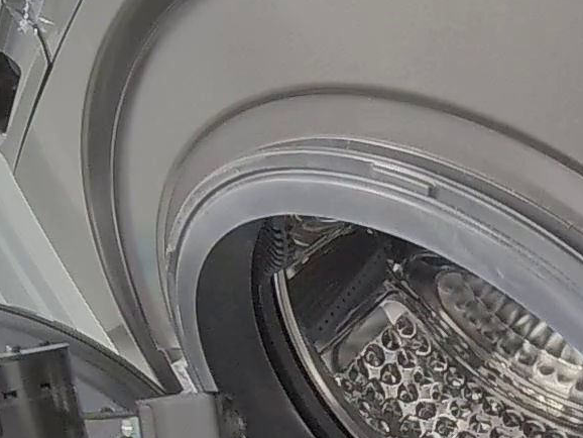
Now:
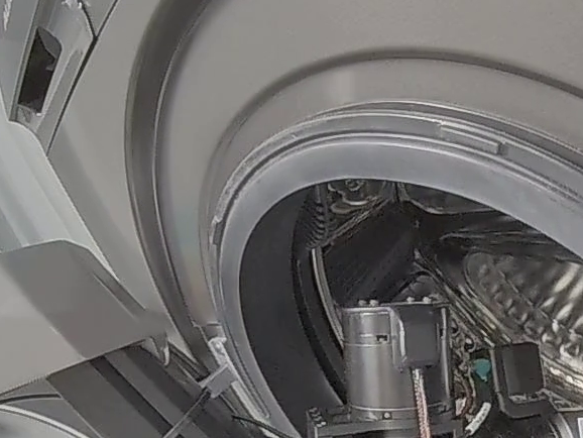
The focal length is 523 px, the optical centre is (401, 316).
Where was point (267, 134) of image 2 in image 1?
[216, 165]
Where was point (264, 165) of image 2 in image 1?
[211, 197]
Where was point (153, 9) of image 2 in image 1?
[104, 37]
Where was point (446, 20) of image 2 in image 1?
[381, 57]
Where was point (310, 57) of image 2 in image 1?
[253, 90]
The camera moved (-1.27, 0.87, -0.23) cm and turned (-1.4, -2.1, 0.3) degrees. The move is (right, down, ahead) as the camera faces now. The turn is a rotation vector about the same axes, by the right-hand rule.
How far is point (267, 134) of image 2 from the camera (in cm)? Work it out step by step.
Match in image 1: (216, 165)
Lens distortion: too large to triangulate
Estimated depth ≈ 20.1 cm
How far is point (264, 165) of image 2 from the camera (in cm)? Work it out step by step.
Match in image 1: (211, 197)
Lens distortion: too large to triangulate
Estimated depth ≈ 20.3 cm
